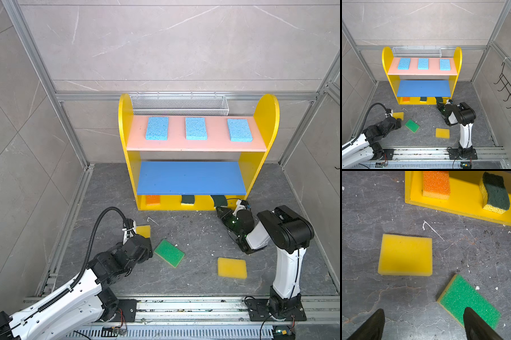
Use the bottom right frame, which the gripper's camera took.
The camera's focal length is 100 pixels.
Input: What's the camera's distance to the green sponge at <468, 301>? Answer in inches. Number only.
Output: 8.0
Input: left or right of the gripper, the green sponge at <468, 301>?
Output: right
